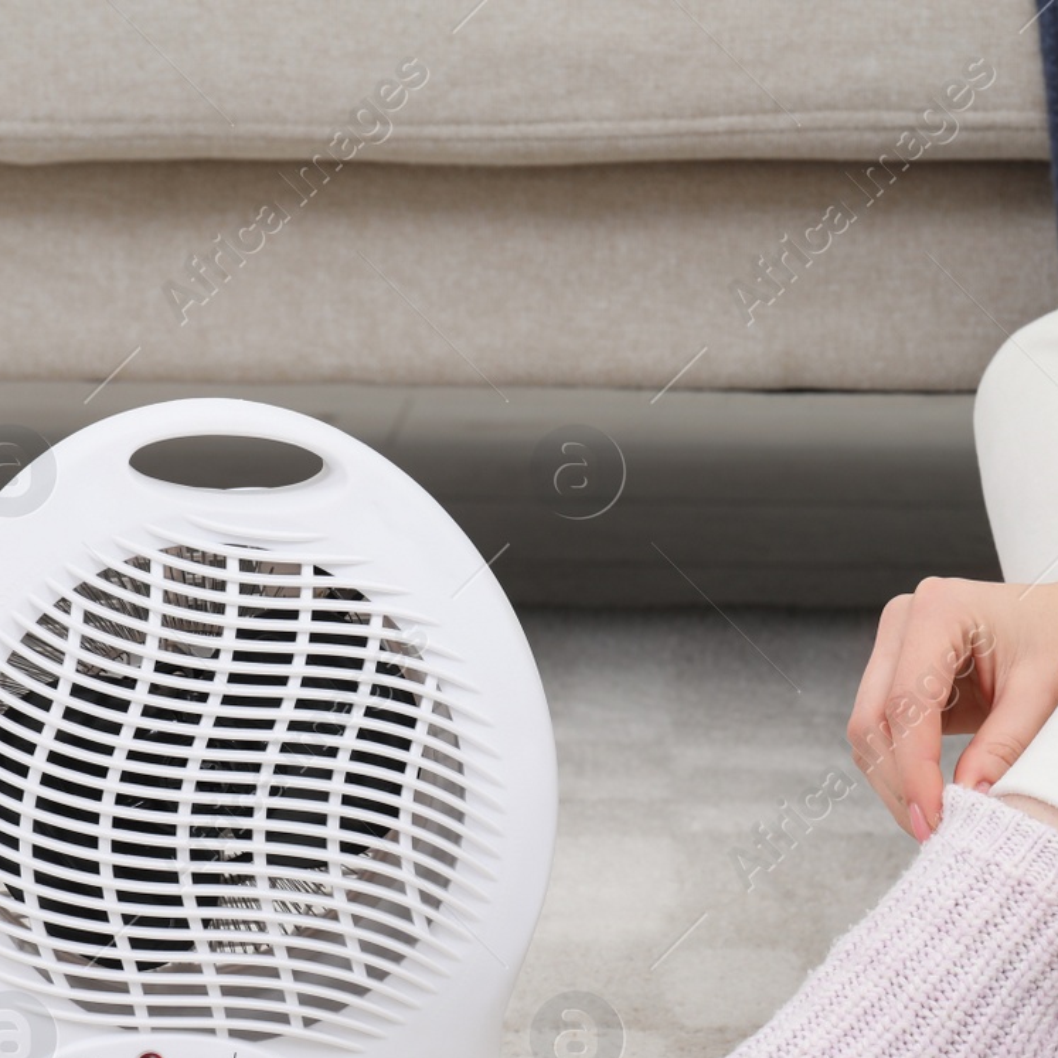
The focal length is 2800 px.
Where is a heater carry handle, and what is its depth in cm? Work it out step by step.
Position in the image: (218, 422)
Endpoints: (53, 446), (377, 453)
Size in pixels = √((377 - 53)² + (453 - 446)²) = 324 px
Physical size ≈ 10.9 cm
Distance from the camera = focal length · physical size / size in pixels = 2800 · 10.9 / 324 = 94.2 cm
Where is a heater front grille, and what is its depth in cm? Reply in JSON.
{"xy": [215, 798], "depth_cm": 92.2}
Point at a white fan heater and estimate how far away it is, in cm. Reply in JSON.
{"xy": [214, 820], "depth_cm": 92.0}
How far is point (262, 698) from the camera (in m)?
0.94
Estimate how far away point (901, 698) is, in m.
1.02
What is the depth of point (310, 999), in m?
0.98
